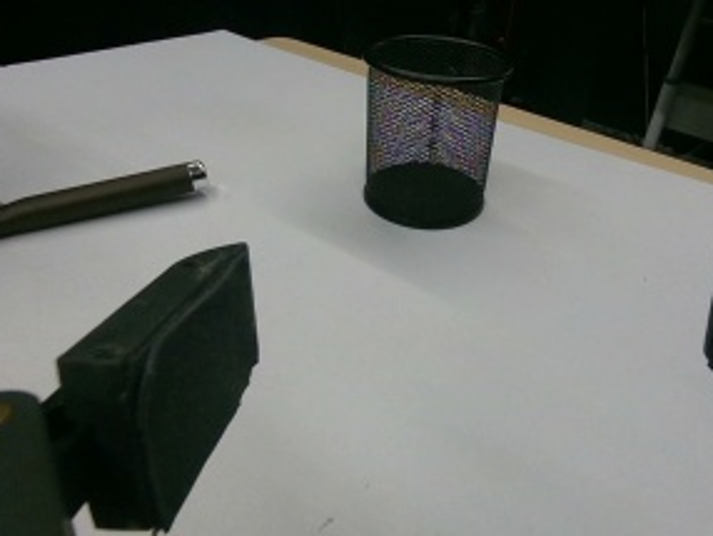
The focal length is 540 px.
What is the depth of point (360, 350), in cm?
25.4
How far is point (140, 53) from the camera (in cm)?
56.2
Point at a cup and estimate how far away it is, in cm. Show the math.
Pixel: (420, 200)
Edges: (438, 38), (438, 228)
Apparent size = 228 - 38 = 190 px
Physical size: about 12.5 cm
Distance = focal length * physical size / apparent size = 540 * 12.5 / 190 = 35.5 cm
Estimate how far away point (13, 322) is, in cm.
24.6
